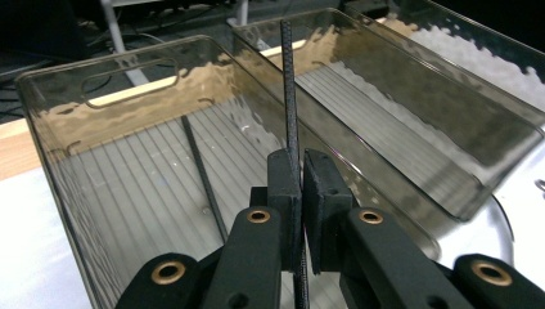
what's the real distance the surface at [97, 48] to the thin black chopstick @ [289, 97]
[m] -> ~1.696 m
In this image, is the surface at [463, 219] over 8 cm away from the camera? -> yes
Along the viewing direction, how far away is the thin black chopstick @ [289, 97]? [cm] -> ~12.1 cm
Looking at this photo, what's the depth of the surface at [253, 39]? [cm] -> ~30.4 cm
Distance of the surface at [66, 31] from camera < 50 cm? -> no
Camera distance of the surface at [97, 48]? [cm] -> ~144.2 cm
